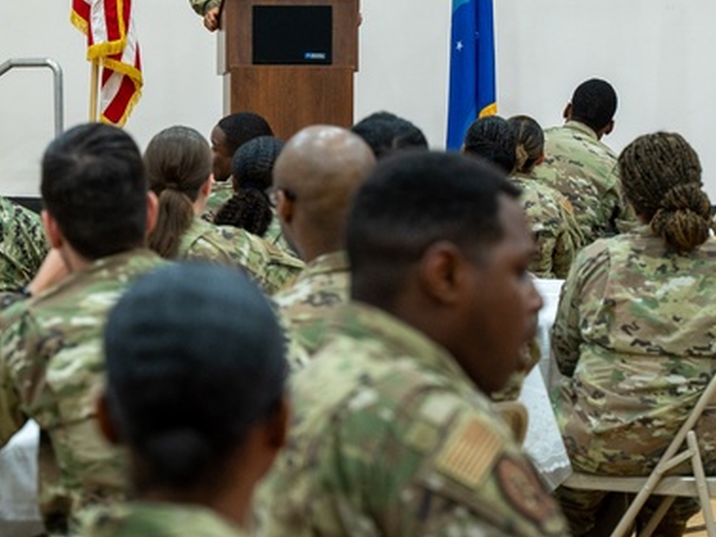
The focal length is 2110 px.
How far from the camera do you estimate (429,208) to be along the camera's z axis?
216cm

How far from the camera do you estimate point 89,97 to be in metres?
10.9

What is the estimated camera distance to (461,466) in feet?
6.27

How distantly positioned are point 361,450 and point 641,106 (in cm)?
893

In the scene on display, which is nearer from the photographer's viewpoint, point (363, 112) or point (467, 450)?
point (467, 450)

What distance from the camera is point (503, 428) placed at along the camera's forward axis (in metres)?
2.00

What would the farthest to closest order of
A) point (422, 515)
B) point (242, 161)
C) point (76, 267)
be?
1. point (242, 161)
2. point (76, 267)
3. point (422, 515)

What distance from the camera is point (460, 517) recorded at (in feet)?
6.23

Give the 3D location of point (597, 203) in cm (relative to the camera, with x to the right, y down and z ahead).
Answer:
(84, -23, 743)

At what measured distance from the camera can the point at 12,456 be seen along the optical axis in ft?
11.8

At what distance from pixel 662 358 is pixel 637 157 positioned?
1.52 feet

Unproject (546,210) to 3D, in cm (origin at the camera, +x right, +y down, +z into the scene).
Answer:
(56, -17, 634)

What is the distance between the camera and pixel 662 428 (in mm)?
4763

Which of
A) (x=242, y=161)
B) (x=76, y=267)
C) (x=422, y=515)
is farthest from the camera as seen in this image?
(x=242, y=161)

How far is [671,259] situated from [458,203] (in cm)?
274

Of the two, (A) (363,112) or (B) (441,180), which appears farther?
(A) (363,112)

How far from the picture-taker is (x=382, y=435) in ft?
6.35

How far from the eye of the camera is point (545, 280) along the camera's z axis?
5.94 m

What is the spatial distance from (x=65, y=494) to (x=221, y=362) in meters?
1.63

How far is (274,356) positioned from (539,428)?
318 cm

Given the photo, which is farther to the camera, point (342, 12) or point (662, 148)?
point (342, 12)

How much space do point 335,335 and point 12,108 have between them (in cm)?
934

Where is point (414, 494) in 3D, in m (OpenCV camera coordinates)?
(0.05, 0.20, 1.91)
